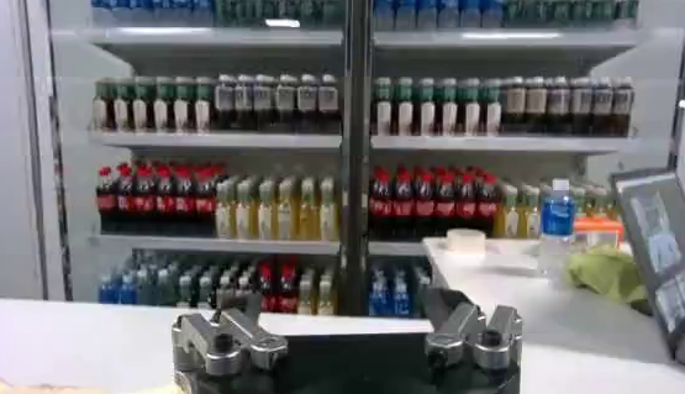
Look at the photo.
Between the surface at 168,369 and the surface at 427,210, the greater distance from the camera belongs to the surface at 427,210.
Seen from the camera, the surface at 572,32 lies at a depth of 138.7 centimetres.
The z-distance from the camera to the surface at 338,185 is 140.3 centimetres.
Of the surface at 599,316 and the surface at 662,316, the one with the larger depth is the surface at 599,316.
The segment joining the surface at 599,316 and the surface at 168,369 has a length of 65.1 centimetres.
